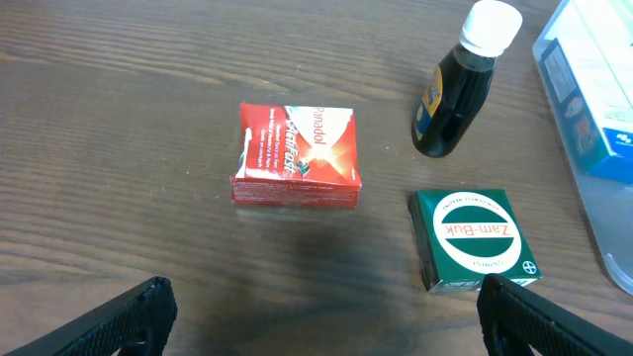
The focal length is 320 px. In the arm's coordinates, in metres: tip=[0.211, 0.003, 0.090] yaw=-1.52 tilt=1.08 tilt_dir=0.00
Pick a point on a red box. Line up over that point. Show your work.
Red box: pixel (298, 171)
Where the gripper would land: (298, 347)
Gap right in the image ≈ -0.005 m
Gap up in the image ≈ 0.097 m
Image right, in the arm's axes = (cos(yaw), sin(yaw)) = (cos(-1.52), sin(-1.52)) = (0.051, -0.999)
Image up, in the arm's axes = (-sin(yaw), cos(yaw)) = (0.999, 0.051)
Move = gap right × image right + gap up × image up = -0.005 × (0.051, -0.999) + 0.097 × (0.999, 0.051) = (0.097, 0.010) m
Target = tip + move = (0.211, 0.003) + (0.097, 0.010) = (0.308, 0.013) m
Distance to move = √(0.097² + 0.010²) = 0.098 m
Lined up before moving (within 0.02 m)? 0.098 ≥ 0.02, so no
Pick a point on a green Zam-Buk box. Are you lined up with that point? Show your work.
Green Zam-Buk box: pixel (471, 241)
Where the gripper would land: (298, 347)
Gap right in the image ≈ 0.104 m
Gap up in the image ≈ 0.056 m
Image right, in the arm's axes = (cos(yaw), sin(yaw)) = (cos(-1.52), sin(-1.52)) = (0.051, -0.999)
Image up, in the arm's axes = (-sin(yaw), cos(yaw)) = (0.999, 0.051)
Move = gap right × image right + gap up × image up = 0.104 × (0.051, -0.999) + 0.056 × (0.999, 0.051) = (0.061, -0.101) m
Target = tip + move = (0.211, 0.003) + (0.061, -0.101) = (0.272, -0.098) m
Distance to move = √(0.061² + (-0.101)²) = 0.118 m
Lined up (within 0.02 m)? 0.118 ≥ 0.02, so no
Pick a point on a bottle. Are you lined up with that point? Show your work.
Bottle: pixel (453, 98)
Where the gripper would land: (298, 347)
Gap right in the image ≈ 0.099 m
Gap up in the image ≈ 0.146 m
Image right, in the arm's axes = (cos(yaw), sin(yaw)) = (cos(-1.52), sin(-1.52)) = (0.051, -0.999)
Image up, in the arm's axes = (-sin(yaw), cos(yaw)) = (0.999, 0.051)
Move = gap right × image right + gap up × image up = 0.099 × (0.051, -0.999) + 0.146 × (0.999, 0.051) = (0.151, -0.091) m
Target = tip + move = (0.211, 0.003) + (0.151, -0.091) = (0.362, -0.088) m
Distance to move = √(0.151² + (-0.091)²) = 0.176 m
Lined up (within 0.02 m)? 0.176 ≥ 0.02, so no
